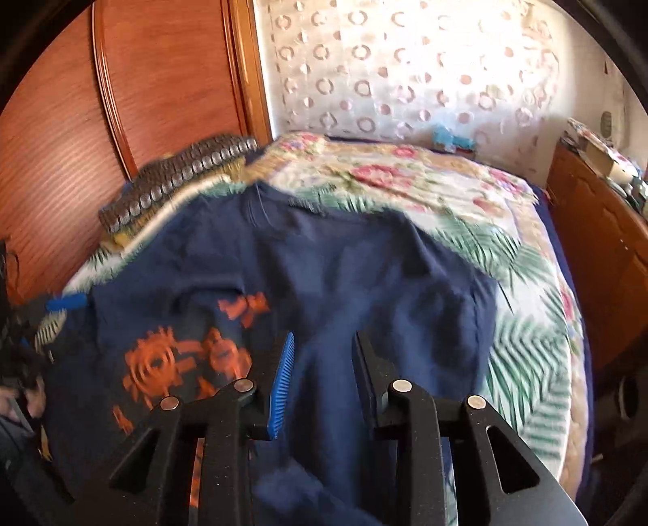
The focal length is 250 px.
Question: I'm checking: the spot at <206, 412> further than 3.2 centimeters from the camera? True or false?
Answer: True

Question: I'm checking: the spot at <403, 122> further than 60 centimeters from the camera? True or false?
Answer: True

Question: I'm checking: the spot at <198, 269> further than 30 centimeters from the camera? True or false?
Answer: False

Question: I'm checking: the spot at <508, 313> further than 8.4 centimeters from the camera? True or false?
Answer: True

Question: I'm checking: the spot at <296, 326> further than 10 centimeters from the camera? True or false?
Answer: True

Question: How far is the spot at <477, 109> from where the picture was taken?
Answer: 121.6 centimeters

